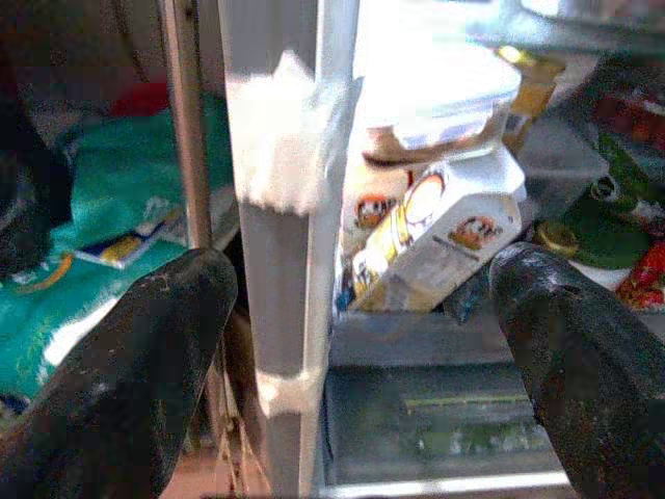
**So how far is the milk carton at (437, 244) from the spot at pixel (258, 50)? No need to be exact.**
Roughly 28 cm.

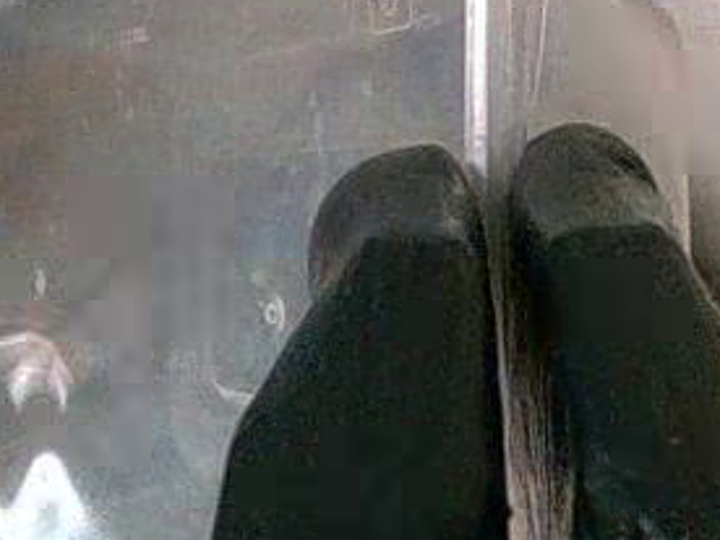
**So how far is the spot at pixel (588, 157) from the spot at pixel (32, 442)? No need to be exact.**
Roughly 13 cm.

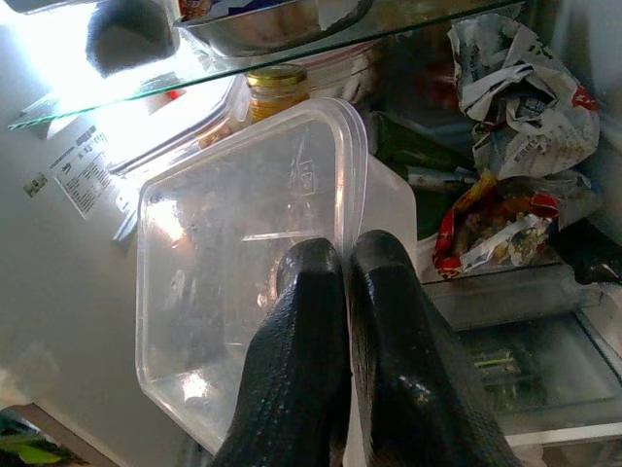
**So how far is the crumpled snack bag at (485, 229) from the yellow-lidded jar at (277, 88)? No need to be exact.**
Roughly 25 cm.

